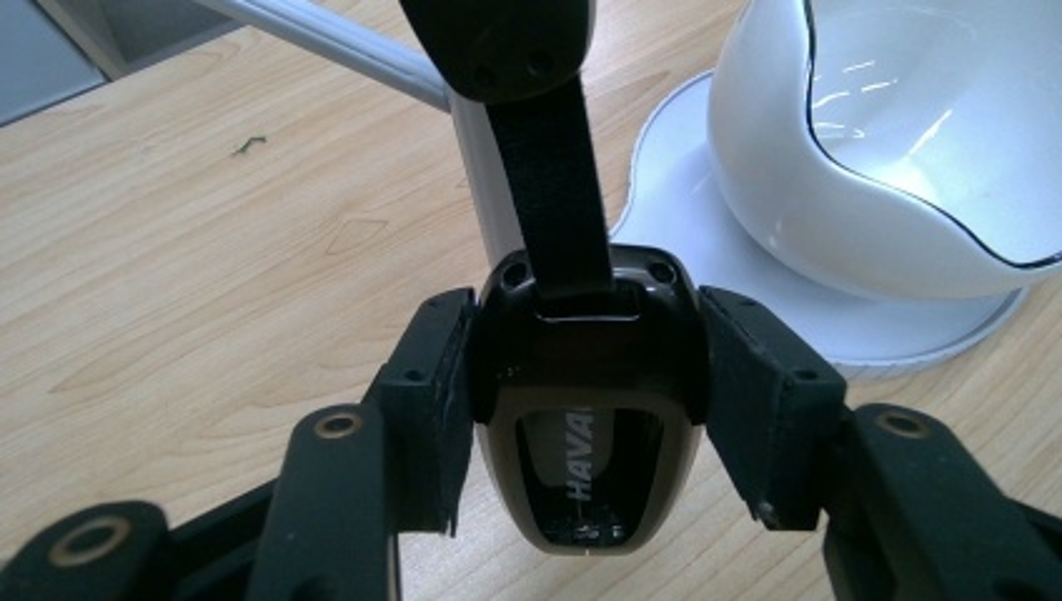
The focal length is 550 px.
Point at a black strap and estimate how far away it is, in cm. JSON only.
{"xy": [539, 126], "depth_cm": 7.1}
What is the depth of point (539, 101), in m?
0.07
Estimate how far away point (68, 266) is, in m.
0.25
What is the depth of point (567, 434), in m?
0.09
